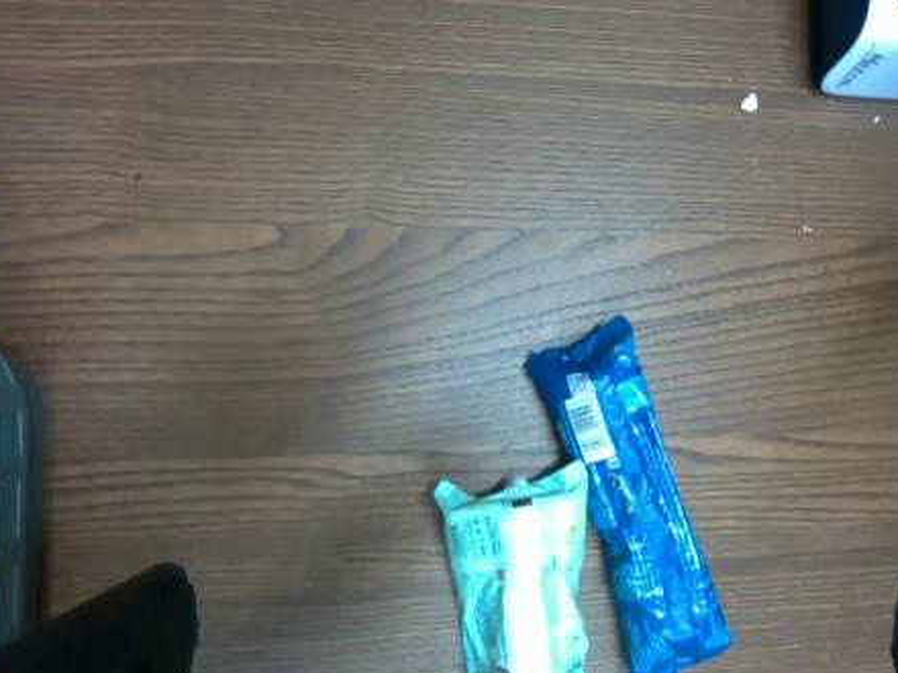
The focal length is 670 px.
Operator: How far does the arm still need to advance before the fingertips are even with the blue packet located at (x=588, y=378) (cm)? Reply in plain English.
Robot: Moving straight along its axis, the tool tip reaches the level of the blue packet located at (x=588, y=378) after 24.3 centimetres.
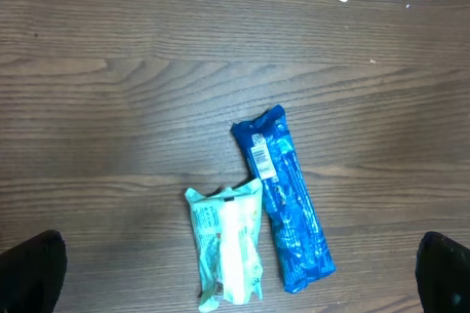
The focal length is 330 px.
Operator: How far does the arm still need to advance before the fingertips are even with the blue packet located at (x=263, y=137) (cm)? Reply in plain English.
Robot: Moving straight along its axis, the tool tip reaches the level of the blue packet located at (x=263, y=137) after 24.2 centimetres.
